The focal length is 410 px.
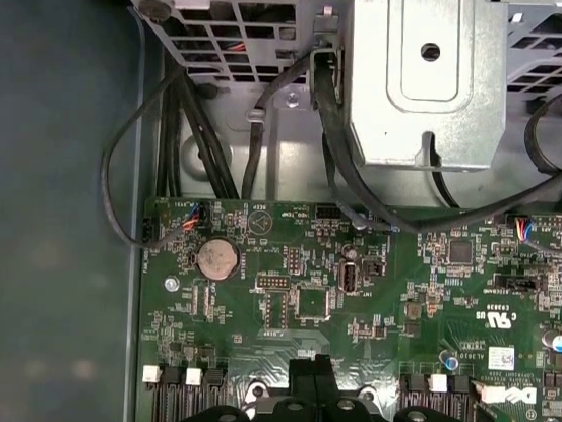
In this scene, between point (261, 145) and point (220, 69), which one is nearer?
point (220, 69)

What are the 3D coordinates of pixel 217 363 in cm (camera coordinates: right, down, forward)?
(-3.2, 7.7, 20.5)

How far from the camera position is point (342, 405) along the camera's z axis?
0.109 meters

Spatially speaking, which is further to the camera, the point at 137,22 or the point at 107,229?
the point at 137,22

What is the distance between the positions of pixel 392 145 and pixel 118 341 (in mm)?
154

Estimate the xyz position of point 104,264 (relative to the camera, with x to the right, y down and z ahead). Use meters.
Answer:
(-0.076, 0.023, 0.174)

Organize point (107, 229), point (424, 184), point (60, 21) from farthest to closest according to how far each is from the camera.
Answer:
point (424, 184)
point (107, 229)
point (60, 21)

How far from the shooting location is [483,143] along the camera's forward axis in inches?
4.81

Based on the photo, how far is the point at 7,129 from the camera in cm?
11.1

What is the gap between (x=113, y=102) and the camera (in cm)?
17.4

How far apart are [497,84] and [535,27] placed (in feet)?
0.128

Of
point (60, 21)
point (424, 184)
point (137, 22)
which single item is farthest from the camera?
point (424, 184)

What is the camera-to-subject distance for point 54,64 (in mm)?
131

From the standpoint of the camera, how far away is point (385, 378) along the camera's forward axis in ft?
0.662

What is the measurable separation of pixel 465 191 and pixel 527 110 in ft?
0.191

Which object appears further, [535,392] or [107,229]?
[535,392]

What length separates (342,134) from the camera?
0.445 ft

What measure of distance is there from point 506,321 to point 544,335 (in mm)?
20

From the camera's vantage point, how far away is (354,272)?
0.192 m

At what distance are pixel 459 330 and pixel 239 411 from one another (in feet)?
0.461

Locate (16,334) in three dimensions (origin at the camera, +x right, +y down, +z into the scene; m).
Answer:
(-0.078, 0.036, 0.119)

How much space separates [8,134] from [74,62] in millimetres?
45

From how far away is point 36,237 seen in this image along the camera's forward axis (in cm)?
12.6
